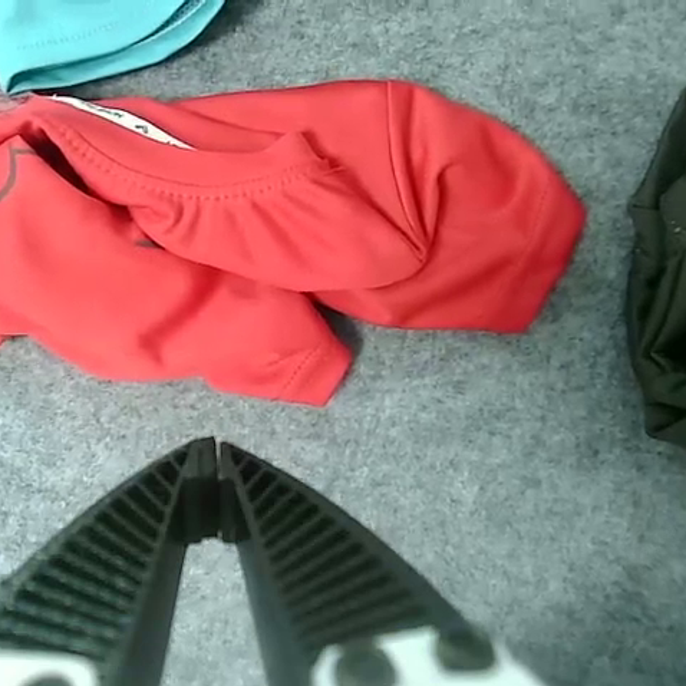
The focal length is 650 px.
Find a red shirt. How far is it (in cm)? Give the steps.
Position in the image: (158, 244)
Opposite edges: (210, 95), (210, 385)
Apparent size = 385 - 95 = 290 px
Real size ≈ 11.0 cm
Depth = focal length · real size / apparent size = 650 · 11.0 / 290 = 24.7 cm
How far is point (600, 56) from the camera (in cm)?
23.7
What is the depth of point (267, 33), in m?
0.257
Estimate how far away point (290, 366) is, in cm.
24.2
